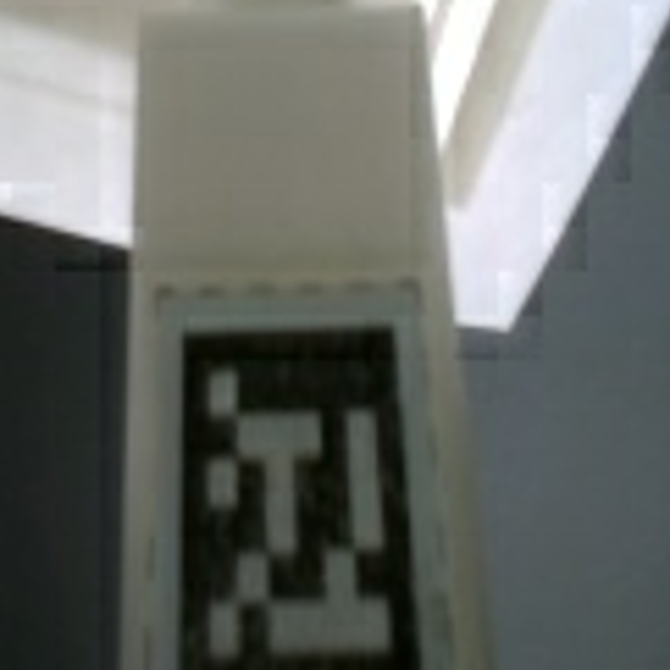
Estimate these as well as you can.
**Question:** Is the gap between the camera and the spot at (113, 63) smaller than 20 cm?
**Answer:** Yes.

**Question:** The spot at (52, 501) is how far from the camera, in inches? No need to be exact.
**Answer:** 10 in.

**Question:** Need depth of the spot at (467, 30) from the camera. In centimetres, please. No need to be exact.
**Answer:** 15 cm.

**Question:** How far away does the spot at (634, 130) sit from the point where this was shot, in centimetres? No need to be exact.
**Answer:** 20 cm.

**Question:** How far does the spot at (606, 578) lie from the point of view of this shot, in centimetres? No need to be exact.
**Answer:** 30 cm.

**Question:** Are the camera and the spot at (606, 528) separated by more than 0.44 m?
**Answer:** No.

